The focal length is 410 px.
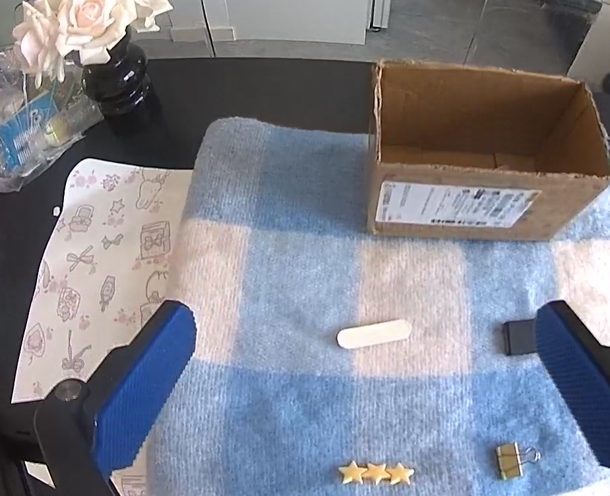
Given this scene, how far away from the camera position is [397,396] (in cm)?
31.3

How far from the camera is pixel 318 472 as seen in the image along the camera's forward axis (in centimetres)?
29.0

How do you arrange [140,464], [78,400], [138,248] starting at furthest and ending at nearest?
1. [138,248]
2. [140,464]
3. [78,400]

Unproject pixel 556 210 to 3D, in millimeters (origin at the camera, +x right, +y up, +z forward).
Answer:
(207, 26, 288)

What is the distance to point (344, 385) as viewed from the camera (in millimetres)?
320

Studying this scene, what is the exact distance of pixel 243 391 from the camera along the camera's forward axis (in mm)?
320

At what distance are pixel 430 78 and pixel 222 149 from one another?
22.3 centimetres

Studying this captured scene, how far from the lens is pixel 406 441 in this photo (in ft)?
0.972

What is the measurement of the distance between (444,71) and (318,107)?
213 millimetres

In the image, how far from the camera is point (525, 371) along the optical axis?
0.308m

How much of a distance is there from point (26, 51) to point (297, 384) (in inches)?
15.64

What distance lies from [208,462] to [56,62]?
0.379m

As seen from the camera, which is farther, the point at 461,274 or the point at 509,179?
the point at 461,274

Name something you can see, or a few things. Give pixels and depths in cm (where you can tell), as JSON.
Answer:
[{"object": "patterned paper", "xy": [91, 264], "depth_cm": 40.2}, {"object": "blue-and-white checked cloth", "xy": [421, 278], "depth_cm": 35.0}, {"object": "gold binder clip", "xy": [514, 460], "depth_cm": 26.8}, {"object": "black flat rectangle", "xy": [518, 337], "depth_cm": 31.6}, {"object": "open cardboard box", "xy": [487, 165]}]

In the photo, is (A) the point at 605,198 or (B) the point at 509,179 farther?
(A) the point at 605,198

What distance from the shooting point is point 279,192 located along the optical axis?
39.4 cm

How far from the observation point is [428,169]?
0.254 meters

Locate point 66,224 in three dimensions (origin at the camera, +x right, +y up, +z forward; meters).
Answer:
(-0.285, 0.017, 0.423)
